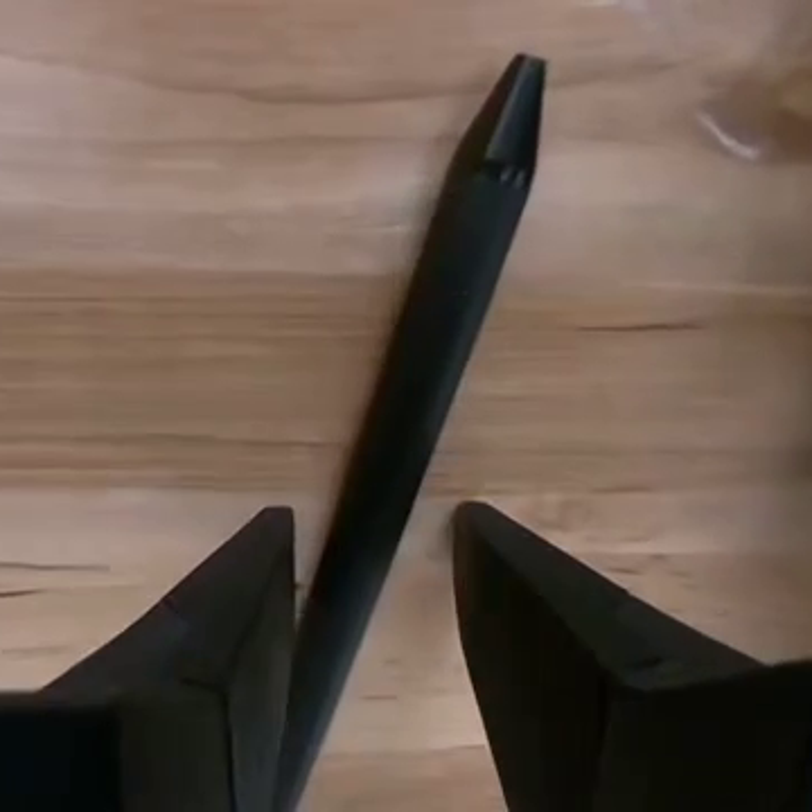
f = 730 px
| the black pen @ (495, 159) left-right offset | 1.2 centimeters right |
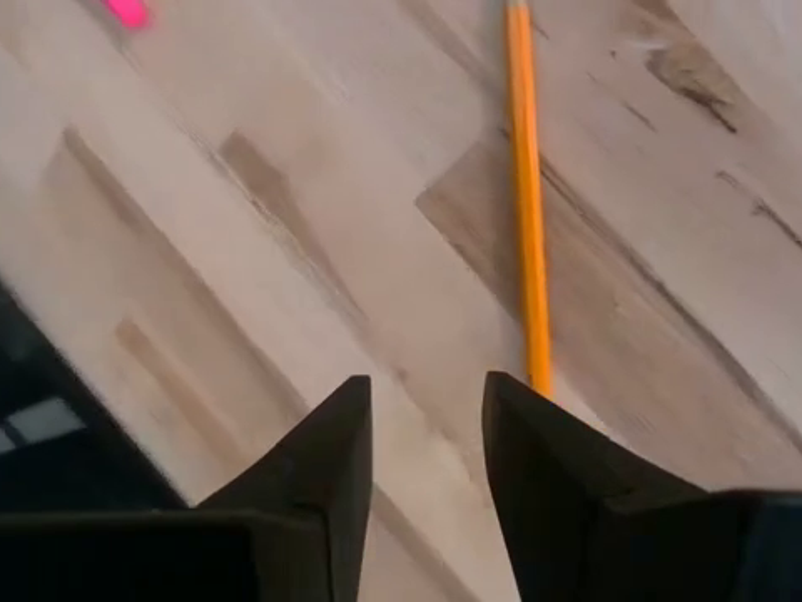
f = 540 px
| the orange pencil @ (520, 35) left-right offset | 3.1 centimeters right |
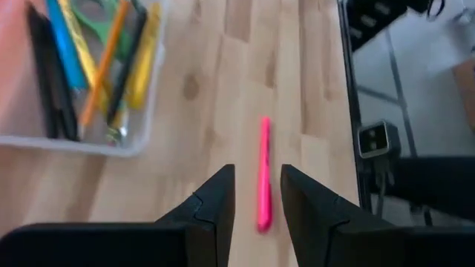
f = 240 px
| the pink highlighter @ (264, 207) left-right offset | 1.8 centimeters right |
